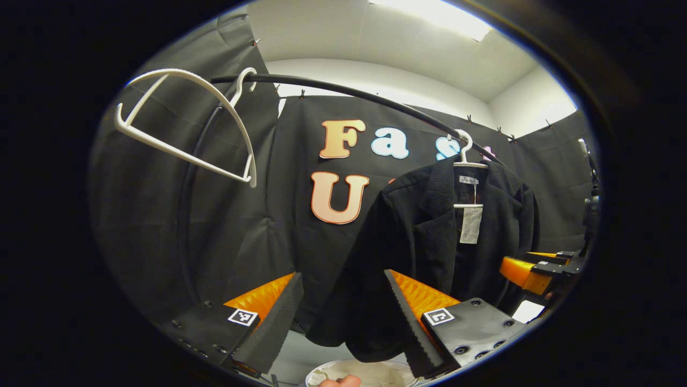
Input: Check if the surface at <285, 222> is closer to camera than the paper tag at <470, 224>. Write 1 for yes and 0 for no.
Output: 0
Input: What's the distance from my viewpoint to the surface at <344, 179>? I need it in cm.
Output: I'd estimate 105.0 cm.
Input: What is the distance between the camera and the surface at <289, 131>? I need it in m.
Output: I'd estimate 1.103 m.
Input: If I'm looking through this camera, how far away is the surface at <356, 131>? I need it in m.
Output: Approximately 1.100 m.
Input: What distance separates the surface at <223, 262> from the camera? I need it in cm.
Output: 61.4 cm.
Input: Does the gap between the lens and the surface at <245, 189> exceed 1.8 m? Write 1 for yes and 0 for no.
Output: 0
